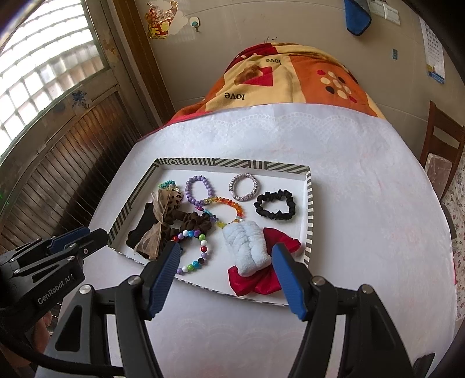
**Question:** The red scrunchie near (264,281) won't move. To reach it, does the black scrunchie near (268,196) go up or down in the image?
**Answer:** down

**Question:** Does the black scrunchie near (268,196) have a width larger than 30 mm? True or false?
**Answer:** true

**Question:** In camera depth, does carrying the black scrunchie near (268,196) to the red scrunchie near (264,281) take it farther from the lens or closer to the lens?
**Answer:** closer

